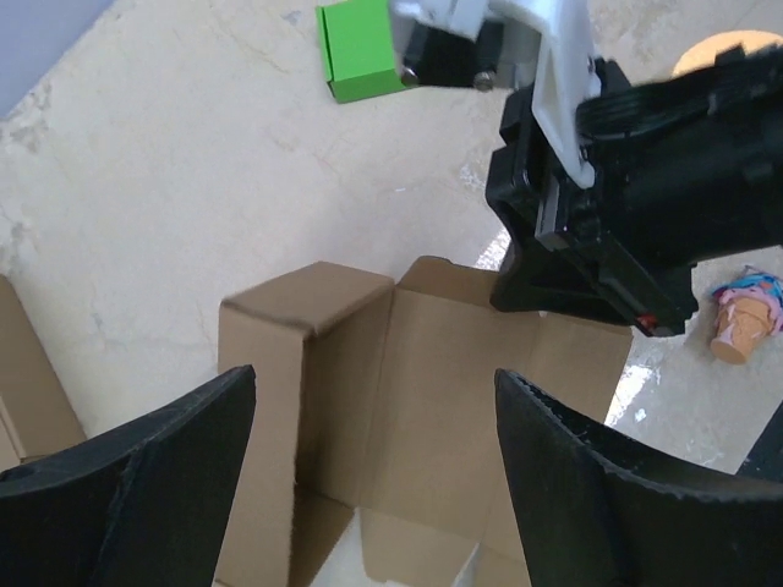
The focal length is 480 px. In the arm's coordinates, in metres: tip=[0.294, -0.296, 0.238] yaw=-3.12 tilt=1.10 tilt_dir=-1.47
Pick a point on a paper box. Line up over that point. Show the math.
Paper box: pixel (39, 424)
Spot straight below the gripper: (420, 398)
Gap right in the picture ≈ -0.285 m
Gap up in the picture ≈ -0.017 m
Picture right, in the arm's axes = (cos(yaw), sin(yaw)) = (cos(-3.12), sin(-3.12)) = (-1.000, -0.022)
Picture up, in the arm's axes = (-sin(yaw), cos(yaw)) = (0.022, -1.000)
Move = gap right * picture right + gap up * picture up = -0.285 * (-1.000, -0.022) + (-0.017) * (0.022, -1.000) = (0.285, 0.023) m
New position = tip + move = (0.294, -0.296) + (0.285, 0.023) = (0.579, -0.273) m
Distance to move = sqrt(0.285^2 + 0.023^2) = 0.286 m
Lined up already (within 0.02 m)? 0.286 >= 0.02, so no
